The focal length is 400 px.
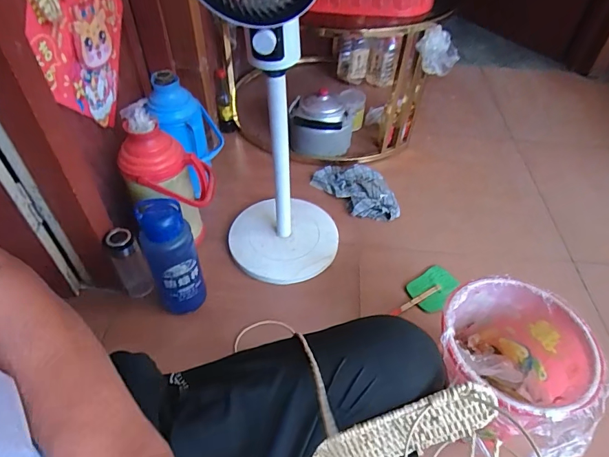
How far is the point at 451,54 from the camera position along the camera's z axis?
3.820ft

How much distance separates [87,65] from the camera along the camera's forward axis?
0.856 meters

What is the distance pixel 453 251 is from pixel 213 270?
652 millimetres

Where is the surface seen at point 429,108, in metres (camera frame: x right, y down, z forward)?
(0.501, -0.484, 1.626)

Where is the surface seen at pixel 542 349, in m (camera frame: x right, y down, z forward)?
(0.453, 0.229, 0.768)

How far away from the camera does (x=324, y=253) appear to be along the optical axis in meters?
1.066

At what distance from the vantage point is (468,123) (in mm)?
1552

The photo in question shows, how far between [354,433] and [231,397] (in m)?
0.123

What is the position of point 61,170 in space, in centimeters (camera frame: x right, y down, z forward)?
(-44.5, -10.7, 73.9)

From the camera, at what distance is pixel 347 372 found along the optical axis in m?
0.382

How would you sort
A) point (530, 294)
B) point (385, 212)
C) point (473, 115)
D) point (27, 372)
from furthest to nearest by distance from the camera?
1. point (473, 115)
2. point (385, 212)
3. point (530, 294)
4. point (27, 372)

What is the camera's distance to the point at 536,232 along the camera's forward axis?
1.175 meters

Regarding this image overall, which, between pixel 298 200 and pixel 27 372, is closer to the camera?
pixel 27 372

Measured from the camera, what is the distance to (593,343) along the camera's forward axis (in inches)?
25.91

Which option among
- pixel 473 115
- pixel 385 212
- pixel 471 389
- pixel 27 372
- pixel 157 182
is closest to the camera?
pixel 27 372

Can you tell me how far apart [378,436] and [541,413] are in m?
0.328

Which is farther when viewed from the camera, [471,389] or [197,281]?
[197,281]

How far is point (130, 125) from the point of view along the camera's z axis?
847 mm

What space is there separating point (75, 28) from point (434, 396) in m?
0.899

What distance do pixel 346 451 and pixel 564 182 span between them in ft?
4.292

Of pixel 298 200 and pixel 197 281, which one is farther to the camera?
pixel 298 200

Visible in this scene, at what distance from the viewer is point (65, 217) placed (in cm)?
83.4

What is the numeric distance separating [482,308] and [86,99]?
934mm
